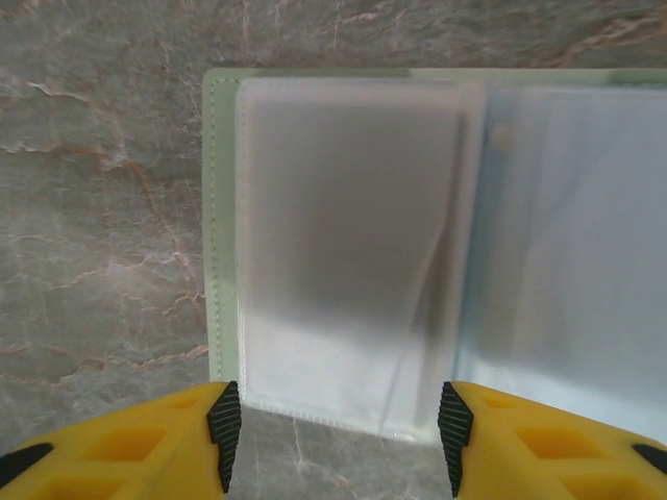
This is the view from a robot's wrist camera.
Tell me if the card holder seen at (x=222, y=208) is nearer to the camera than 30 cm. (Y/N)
Y
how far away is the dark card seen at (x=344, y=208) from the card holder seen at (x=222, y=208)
4.2 cm
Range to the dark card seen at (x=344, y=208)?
10.7 cm
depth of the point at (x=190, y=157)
12.5 cm
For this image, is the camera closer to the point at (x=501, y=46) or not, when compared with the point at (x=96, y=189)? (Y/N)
Y
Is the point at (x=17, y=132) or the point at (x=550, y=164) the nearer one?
the point at (x=550, y=164)
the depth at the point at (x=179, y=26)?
11.6 cm
